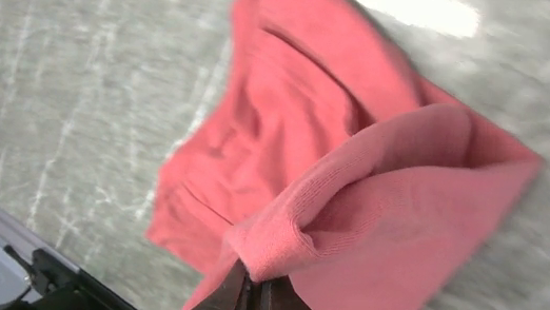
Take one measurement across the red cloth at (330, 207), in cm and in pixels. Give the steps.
True size ≈ 22.5 cm
Edge pixels: (214, 112), (434, 293)
Size in the image = √((434 − 214)² + (293 − 112)²) = 285 px
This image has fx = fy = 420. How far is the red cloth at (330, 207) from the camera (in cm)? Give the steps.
Depth = focal length × true size / size in the image = 420 × 22.5 / 285 = 33.2 cm
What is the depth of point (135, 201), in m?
0.437
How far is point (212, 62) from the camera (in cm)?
34.2
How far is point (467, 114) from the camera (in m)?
0.246
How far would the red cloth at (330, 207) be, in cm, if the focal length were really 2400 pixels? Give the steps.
Depth = focal length × true size / size in the image = 2400 × 22.5 / 285 = 189.5 cm
